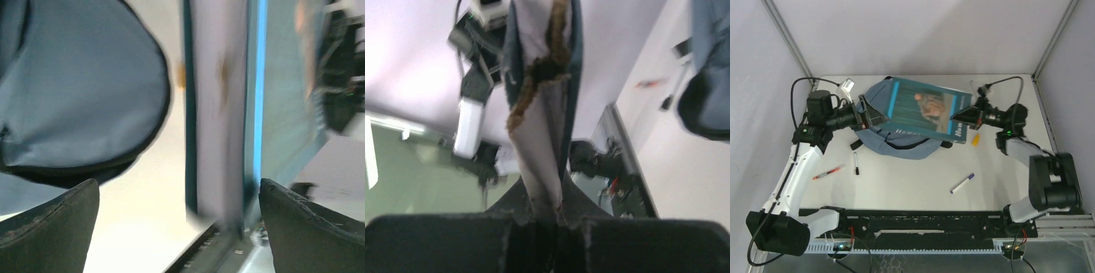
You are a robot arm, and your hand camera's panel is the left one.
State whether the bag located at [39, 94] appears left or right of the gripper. My answer: left.
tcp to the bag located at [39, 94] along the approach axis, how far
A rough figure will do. About 18cm, forward only.
